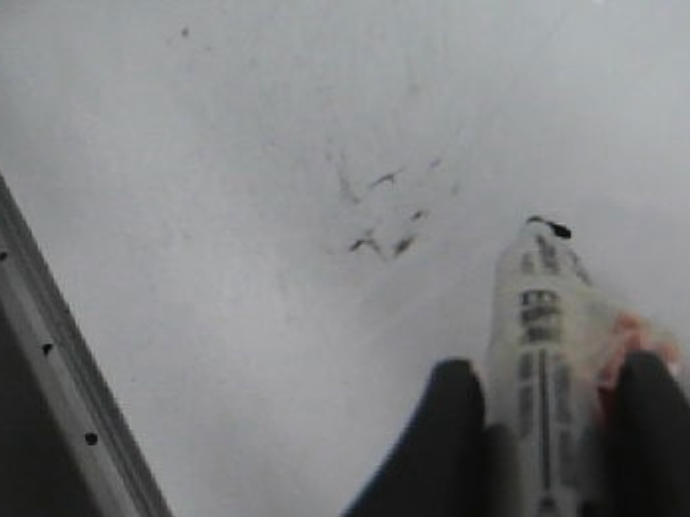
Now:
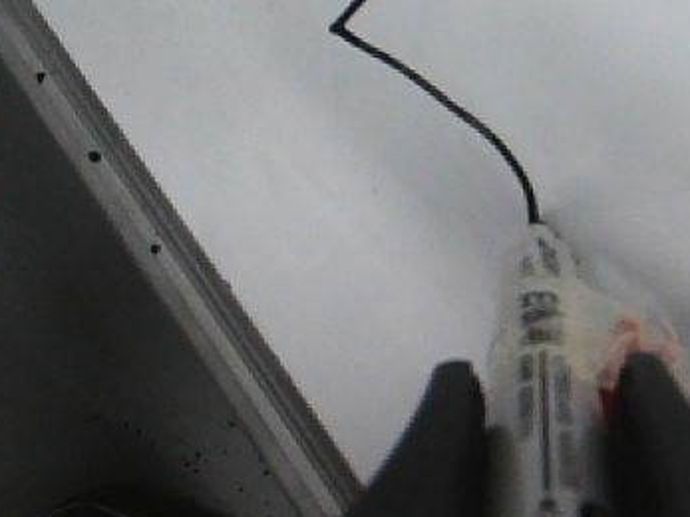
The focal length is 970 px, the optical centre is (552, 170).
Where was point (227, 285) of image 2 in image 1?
out of view
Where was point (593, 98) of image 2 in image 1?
hidden
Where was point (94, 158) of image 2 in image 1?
[90, 442]
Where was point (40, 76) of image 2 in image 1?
[47, 349]
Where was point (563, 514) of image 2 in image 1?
moved
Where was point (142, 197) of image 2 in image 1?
[133, 491]
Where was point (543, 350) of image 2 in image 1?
moved
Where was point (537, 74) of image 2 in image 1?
hidden
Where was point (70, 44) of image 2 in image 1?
[82, 321]
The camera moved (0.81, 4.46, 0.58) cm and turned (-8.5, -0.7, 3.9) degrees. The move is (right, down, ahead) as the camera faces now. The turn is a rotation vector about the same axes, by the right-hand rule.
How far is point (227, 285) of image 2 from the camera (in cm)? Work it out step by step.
Same point in image 1: out of view, so can't triangulate
Depth by eye ~ 25.1 cm
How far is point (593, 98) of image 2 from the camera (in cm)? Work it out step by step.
Same point in image 1: hidden, so can't triangulate
Depth by eye ~ 19.4 cm
